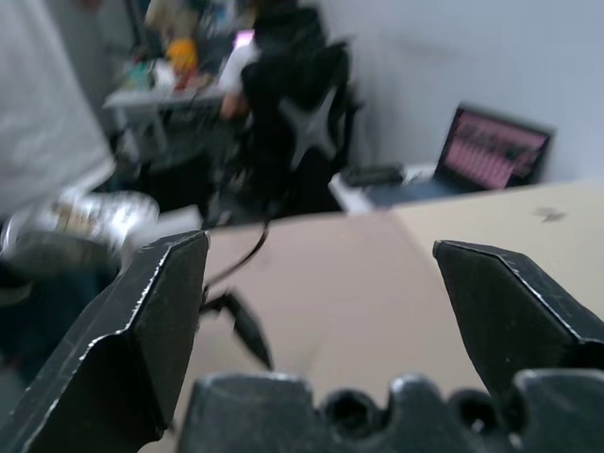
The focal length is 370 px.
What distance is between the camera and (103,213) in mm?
336

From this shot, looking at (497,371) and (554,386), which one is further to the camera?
(497,371)

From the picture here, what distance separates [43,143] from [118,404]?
2.439 ft

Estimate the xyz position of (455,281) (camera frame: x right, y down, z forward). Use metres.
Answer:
(0.038, 0.014, 0.090)

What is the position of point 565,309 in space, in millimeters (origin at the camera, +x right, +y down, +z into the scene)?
(45, 14, 63)

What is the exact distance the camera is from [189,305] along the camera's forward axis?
0.08 meters

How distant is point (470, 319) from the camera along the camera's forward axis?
8.4 centimetres

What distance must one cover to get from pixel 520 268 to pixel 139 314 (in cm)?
7.1

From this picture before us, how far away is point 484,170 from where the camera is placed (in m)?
0.94

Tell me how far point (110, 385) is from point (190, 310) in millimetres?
26

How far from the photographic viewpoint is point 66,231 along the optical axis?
1.049 feet

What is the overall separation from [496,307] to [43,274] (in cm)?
38.8

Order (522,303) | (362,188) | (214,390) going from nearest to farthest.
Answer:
1. (214,390)
2. (522,303)
3. (362,188)

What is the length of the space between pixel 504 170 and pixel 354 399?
98.0 cm

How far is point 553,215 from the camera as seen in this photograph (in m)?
0.64

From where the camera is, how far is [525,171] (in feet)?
2.75

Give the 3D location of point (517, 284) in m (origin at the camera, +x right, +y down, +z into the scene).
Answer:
(0.041, 0.011, 0.070)

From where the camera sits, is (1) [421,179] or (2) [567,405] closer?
(2) [567,405]

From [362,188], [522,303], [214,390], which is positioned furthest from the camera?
[362,188]

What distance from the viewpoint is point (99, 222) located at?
327mm

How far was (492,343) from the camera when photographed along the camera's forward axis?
0.08 meters

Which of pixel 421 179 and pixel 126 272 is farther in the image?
pixel 421 179

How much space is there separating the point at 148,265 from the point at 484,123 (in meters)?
1.06
